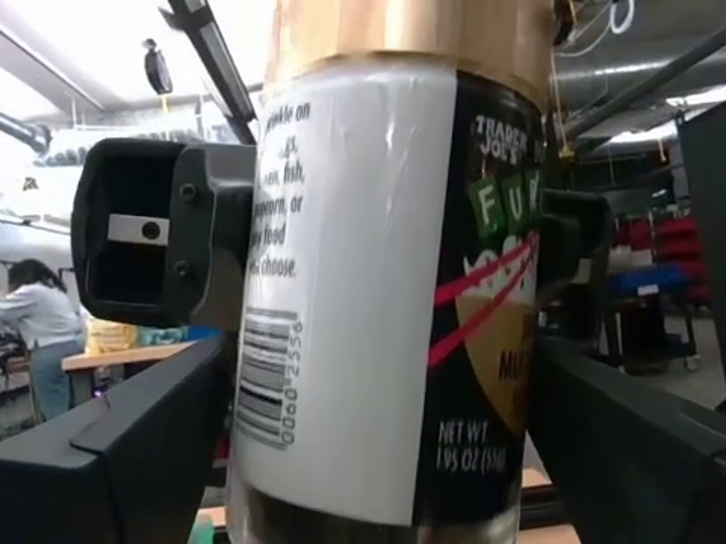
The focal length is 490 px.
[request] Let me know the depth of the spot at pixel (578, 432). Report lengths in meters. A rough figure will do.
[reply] 0.09 meters
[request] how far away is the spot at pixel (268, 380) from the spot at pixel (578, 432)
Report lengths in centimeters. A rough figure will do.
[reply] 5 centimeters
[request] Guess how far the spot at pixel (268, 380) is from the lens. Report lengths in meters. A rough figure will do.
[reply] 0.08 meters
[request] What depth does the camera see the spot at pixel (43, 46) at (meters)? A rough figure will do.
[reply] 3.20 meters
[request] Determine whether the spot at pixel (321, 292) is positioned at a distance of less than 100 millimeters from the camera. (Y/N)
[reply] Y
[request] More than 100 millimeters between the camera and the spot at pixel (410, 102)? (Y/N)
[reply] N
